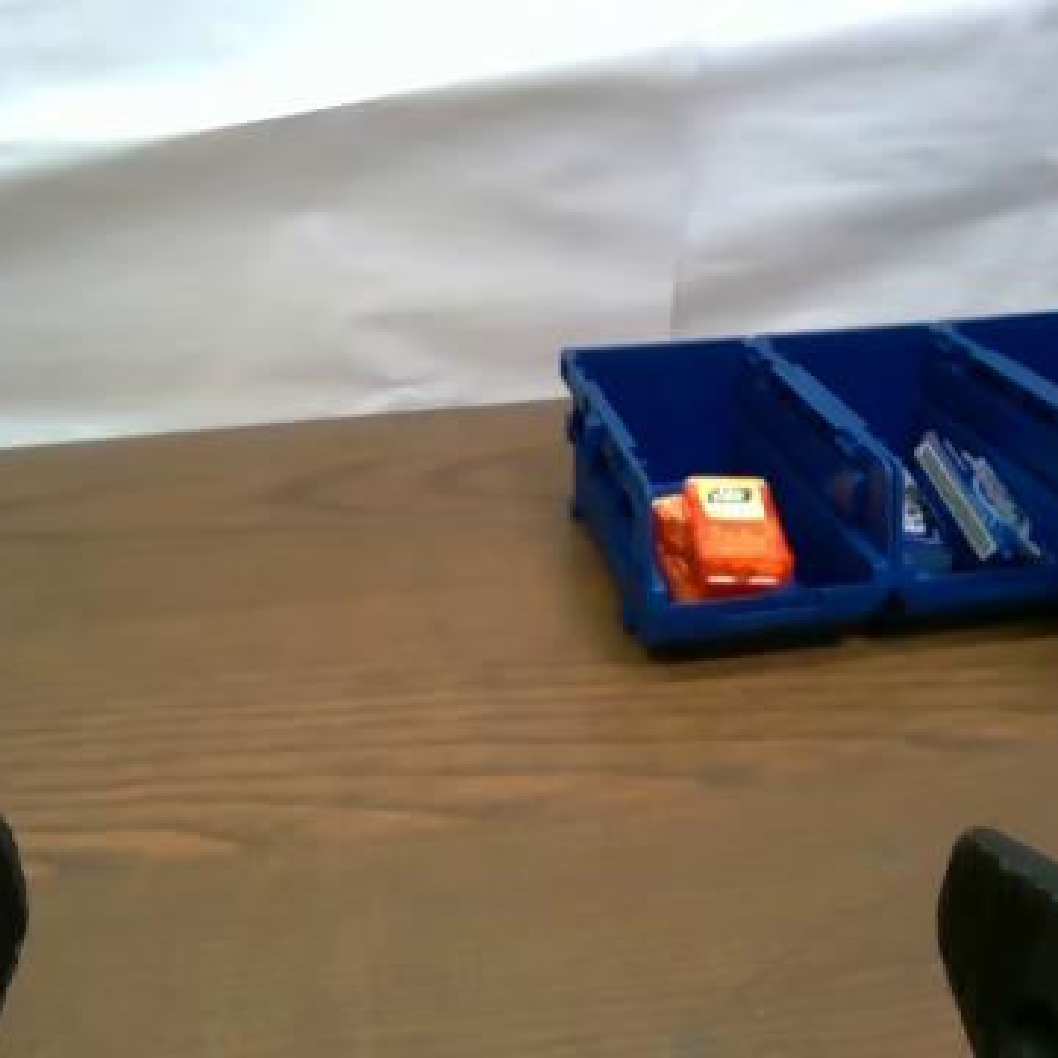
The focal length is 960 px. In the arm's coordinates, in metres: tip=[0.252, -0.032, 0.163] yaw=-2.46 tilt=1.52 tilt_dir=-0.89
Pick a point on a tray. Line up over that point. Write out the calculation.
Tray: at (606, 501)
Spot straight below the gripper: below the picture
Gap right in the picture ≈ 0.040 m
Gap up in the picture ≈ 0.314 m
Picture right, in the arm's axes = (cos(yaw), sin(yaw)) = (cos(-2.46), sin(-2.46)) = (-0.777, -0.630)
Picture up, in the arm's axes = (-sin(yaw), cos(yaw)) = (0.630, -0.777)
Move = gap right × picture right + gap up × picture up = 0.040 × (-0.777, -0.630) + 0.314 × (0.630, -0.777) = (0.167, -0.269) m
Goal = tip + move = (0.252, -0.032) + (0.167, -0.269) = (0.419, -0.301) m
Distance to move = √(0.167² + (-0.269)²) = 0.317 m
Lined up to begin with (within 0.02 m)? 0.317 ≥ 0.02, so no
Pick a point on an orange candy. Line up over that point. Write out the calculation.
Orange candy: at (730, 536)
Spot straight below the gripper: below the picture
Gap right in the picture ≈ 0.087 m
Gap up in the picture ≈ 0.276 m
Picture right, in the arm's axes = (cos(yaw), sin(yaw)) = (cos(-2.46), sin(-2.46)) = (-0.777, -0.630)
Picture up, in the arm's axes = (-sin(yaw), cos(yaw)) = (0.630, -0.777)
Move = gap right × picture right + gap up × picture up = 0.087 × (-0.777, -0.630) + 0.276 × (0.630, -0.777) = (0.106, -0.269) m
Goal = tip + move = (0.252, -0.032) + (0.106, -0.269) = (0.358, -0.301) m
Distance to move = √(0.106² + (-0.269)²) = 0.289 m
Lined up to begin with (within 0.02 m)? 0.289 ≥ 0.02, so no
